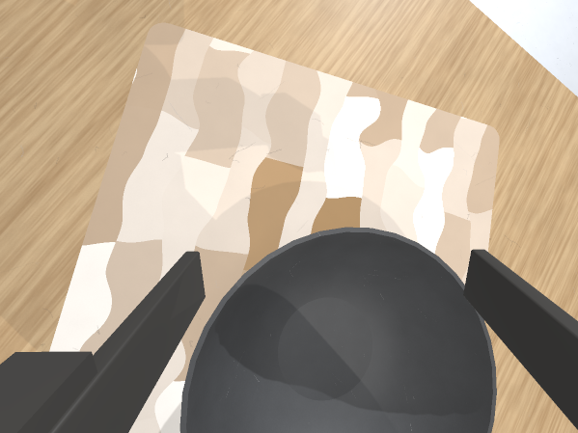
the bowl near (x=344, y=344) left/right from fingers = right 1.8cm
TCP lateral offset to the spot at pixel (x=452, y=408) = right 9.1cm
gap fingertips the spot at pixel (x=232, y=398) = 13.8cm
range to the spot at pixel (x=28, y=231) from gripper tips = 22.0cm
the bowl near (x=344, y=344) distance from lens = 23.2cm
